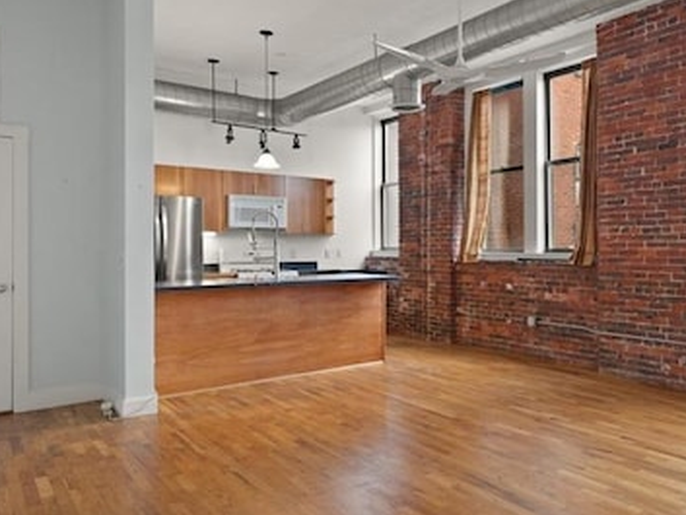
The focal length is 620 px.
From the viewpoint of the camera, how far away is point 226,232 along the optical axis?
919cm

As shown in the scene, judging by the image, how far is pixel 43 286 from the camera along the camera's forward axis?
5.26 metres

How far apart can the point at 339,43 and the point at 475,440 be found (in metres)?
4.59

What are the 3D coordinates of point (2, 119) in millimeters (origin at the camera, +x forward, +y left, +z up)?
(5116, 2540, 1052)

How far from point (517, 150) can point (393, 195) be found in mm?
3271

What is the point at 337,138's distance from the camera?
10.1 m

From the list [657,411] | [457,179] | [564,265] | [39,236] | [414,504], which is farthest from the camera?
[457,179]

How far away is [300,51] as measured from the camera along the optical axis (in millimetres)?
7077

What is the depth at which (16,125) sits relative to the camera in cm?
515

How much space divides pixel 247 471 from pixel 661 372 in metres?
3.68

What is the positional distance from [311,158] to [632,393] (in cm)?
632

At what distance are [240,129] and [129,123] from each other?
15.0 ft

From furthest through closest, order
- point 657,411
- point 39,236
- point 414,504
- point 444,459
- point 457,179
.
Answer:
point 457,179, point 39,236, point 657,411, point 444,459, point 414,504

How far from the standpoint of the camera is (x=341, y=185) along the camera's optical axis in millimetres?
10172

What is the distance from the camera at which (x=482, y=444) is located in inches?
153

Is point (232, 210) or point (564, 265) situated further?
point (232, 210)

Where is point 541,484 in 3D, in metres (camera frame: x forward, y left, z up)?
(3.19, -1.05, -1.20)

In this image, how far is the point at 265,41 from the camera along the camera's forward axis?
22.3ft

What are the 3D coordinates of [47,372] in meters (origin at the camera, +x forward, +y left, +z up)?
(5.28, 2.28, -0.90)

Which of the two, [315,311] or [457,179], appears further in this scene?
[457,179]

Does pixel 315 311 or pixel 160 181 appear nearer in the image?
pixel 315 311

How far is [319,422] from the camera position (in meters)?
4.49

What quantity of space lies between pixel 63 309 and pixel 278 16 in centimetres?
323
